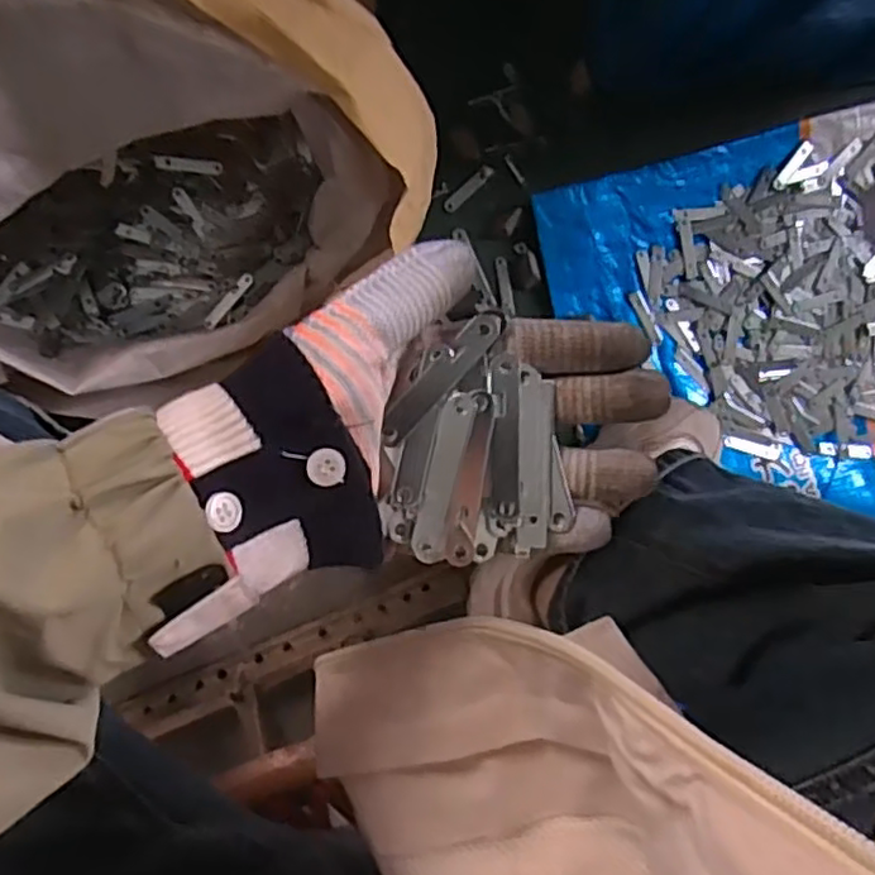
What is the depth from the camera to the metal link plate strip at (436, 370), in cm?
25.8
